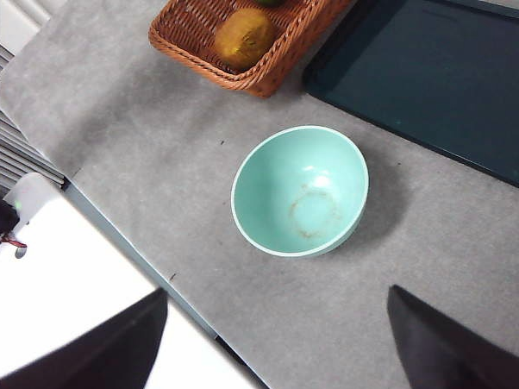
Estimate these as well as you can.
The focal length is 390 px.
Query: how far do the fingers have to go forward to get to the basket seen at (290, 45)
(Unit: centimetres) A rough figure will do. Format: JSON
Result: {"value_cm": 31}
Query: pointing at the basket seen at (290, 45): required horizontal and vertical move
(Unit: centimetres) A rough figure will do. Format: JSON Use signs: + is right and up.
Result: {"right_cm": 1, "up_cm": 8}
